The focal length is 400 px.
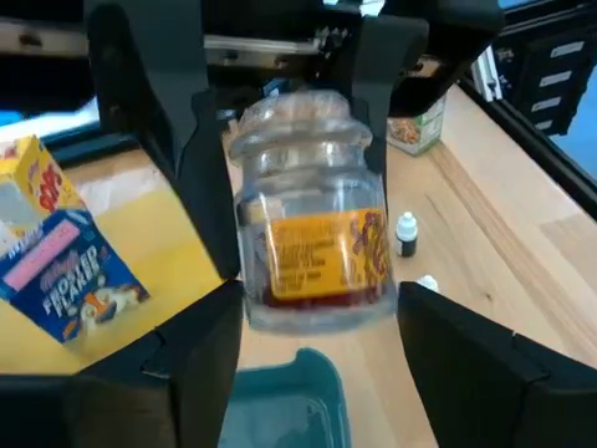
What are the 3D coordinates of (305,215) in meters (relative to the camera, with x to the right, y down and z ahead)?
(0.002, -0.002, 0.100)

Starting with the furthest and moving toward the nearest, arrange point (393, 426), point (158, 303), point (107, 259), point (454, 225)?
1. point (454, 225)
2. point (158, 303)
3. point (107, 259)
4. point (393, 426)

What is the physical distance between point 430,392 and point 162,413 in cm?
5.9

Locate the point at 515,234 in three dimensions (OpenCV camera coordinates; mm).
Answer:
(195, 10, 369)

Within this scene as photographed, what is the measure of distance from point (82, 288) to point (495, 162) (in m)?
0.411

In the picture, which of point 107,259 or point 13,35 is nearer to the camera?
point 13,35

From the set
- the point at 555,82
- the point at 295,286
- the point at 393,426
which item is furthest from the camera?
the point at 555,82

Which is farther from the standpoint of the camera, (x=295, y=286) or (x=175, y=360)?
(x=295, y=286)

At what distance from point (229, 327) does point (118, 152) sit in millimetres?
535

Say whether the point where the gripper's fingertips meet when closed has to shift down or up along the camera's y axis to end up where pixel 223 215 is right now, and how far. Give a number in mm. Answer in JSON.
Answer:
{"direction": "up", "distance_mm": 22}

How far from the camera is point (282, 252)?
0.099 m

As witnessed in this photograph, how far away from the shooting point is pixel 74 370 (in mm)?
305

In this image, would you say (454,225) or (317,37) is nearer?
(317,37)

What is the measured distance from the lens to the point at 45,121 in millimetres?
632

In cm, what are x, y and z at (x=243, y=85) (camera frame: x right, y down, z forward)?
(-2.2, -5.5, 16.0)

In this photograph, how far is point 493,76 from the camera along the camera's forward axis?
0.499m

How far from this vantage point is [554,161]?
1.367ft

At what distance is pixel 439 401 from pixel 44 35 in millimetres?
145

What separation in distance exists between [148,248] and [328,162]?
36.3 cm

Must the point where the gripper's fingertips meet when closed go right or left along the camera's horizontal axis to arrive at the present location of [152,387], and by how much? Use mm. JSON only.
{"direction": "left", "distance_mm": 25}

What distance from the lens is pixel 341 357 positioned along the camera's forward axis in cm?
31.6

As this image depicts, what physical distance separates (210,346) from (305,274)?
0.031 m

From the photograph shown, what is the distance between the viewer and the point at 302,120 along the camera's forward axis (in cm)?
10.5

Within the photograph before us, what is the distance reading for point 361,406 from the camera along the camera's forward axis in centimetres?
29.0

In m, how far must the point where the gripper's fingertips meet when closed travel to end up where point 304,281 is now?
0.014

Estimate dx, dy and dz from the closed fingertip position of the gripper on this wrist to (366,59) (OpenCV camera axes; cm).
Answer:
(1.7, -7.4, 2.4)

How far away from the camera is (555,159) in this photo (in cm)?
41.8
